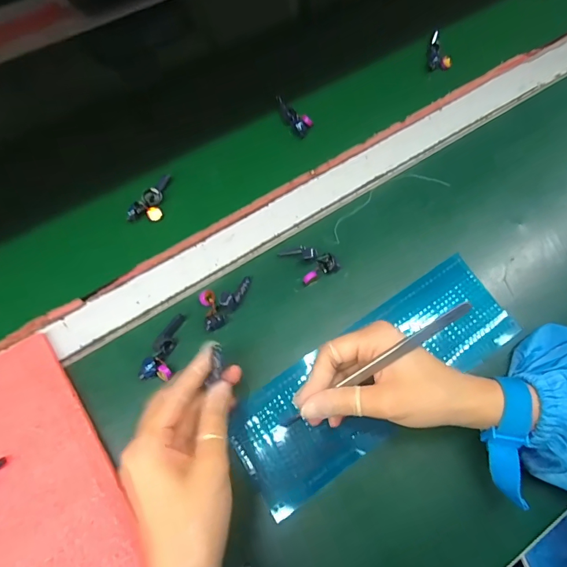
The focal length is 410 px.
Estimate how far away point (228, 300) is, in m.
0.329
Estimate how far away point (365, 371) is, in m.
0.277
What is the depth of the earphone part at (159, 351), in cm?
32.1
